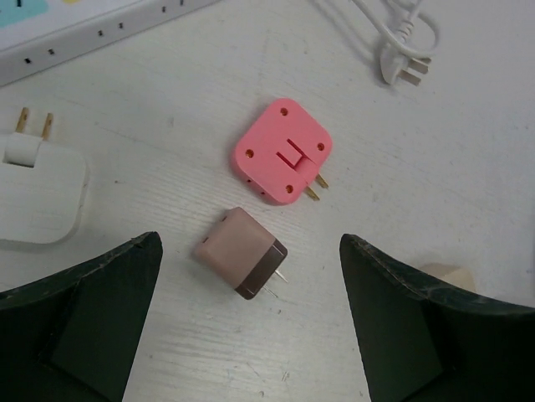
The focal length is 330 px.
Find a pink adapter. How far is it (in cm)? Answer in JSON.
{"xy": [279, 157], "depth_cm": 22.8}
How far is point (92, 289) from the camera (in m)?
0.092
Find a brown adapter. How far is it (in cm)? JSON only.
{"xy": [238, 249], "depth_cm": 19.8}
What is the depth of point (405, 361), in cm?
8.3
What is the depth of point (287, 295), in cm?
23.5
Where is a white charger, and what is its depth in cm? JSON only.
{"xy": [43, 175], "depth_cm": 17.7}
